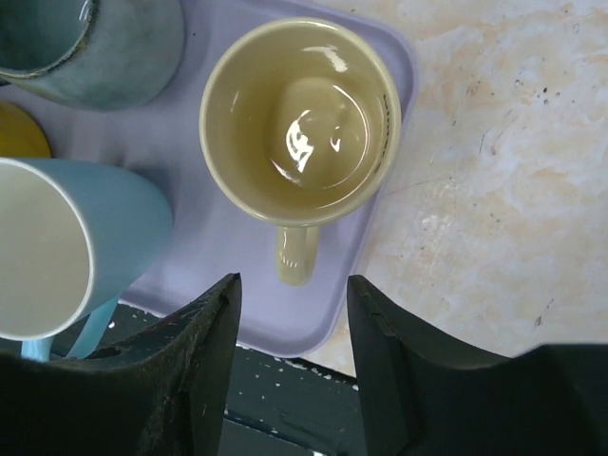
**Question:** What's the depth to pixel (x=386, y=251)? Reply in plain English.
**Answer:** 9.8 inches.

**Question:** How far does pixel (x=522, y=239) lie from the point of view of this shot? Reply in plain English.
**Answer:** Maybe 9.4 inches.

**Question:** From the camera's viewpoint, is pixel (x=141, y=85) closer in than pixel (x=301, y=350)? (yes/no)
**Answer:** yes

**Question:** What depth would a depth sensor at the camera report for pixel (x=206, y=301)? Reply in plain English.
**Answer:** 4.3 inches.

